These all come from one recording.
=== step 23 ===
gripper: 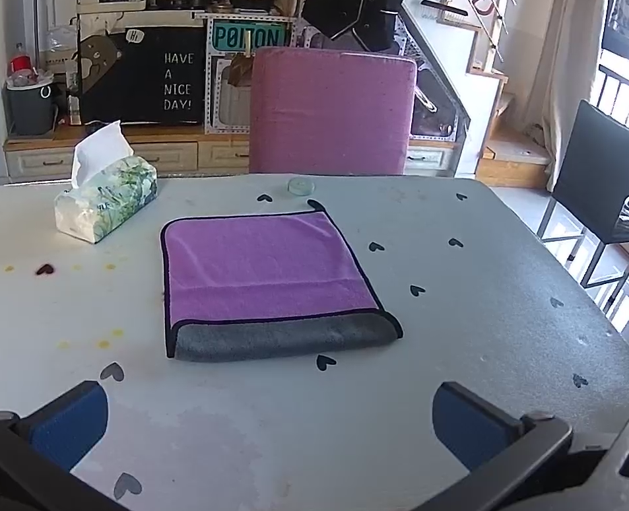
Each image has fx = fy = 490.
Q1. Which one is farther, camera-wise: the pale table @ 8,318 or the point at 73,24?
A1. the point at 73,24

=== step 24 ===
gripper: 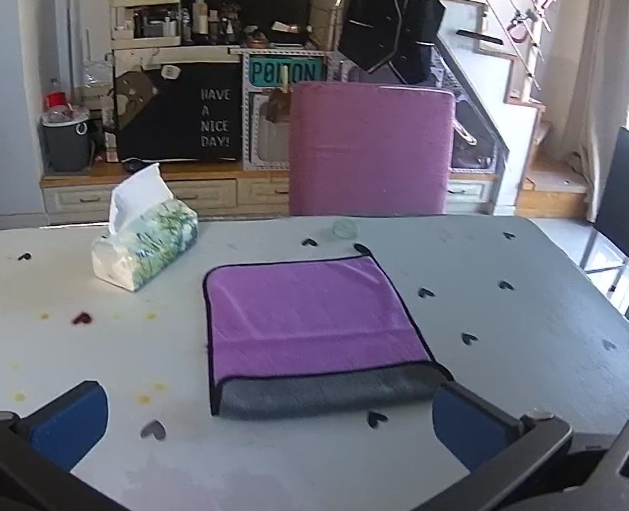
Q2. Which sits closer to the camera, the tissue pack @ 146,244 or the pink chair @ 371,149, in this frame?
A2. the tissue pack

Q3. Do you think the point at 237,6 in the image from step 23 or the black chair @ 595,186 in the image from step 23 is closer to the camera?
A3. the black chair @ 595,186 in the image from step 23

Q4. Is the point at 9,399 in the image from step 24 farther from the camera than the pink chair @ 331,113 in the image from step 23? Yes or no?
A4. no

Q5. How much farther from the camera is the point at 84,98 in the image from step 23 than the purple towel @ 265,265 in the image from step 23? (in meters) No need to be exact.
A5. 1.4 meters

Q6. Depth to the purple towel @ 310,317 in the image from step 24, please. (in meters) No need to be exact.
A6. 0.7 meters

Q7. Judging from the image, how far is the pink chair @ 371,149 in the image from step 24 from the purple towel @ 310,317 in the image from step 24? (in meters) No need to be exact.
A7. 1.5 meters

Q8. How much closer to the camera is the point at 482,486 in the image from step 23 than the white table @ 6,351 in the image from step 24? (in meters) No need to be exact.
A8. 0.5 meters

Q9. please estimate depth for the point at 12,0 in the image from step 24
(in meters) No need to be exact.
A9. 1.6 meters

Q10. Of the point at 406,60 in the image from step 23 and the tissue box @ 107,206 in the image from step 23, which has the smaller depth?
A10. the tissue box @ 107,206 in the image from step 23

